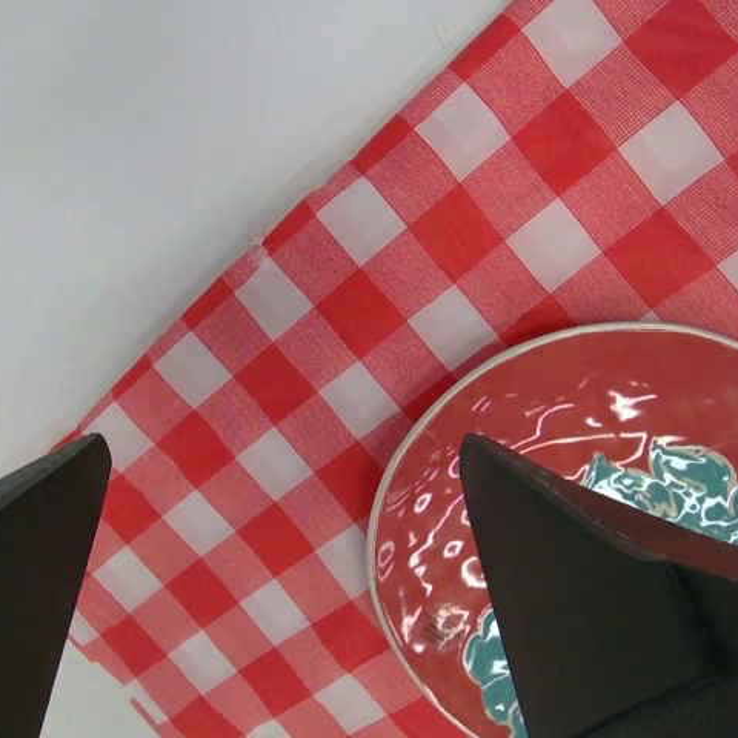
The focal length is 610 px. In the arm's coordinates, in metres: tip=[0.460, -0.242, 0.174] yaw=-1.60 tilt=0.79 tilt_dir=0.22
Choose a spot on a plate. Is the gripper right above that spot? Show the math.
Plate: at (655, 414)
Where the gripper would land: (357, 375)
Gap right in the picture ≈ 0.131 m
Gap up in the picture ≈ -0.013 m
Picture right, in the arm's axes = (cos(yaw), sin(yaw)) = (cos(-1.60), sin(-1.60)) = (-0.029, -1.000)
Picture up, in the arm's axes = (-sin(yaw), cos(yaw)) = (1.000, -0.029)
Move = gap right × picture right + gap up × picture up = 0.131 × (-0.029, -1.000) + (-0.013) × (1.000, -0.029) = (-0.017, -0.131) m
New position = tip + move = (0.460, -0.242) + (-0.017, -0.131) = (0.443, -0.373) m
Distance to move = √((-0.017)² + (-0.131)²) = 0.132 m
Lined up (within 0.02 m)? 0.132 ≥ 0.02, so no
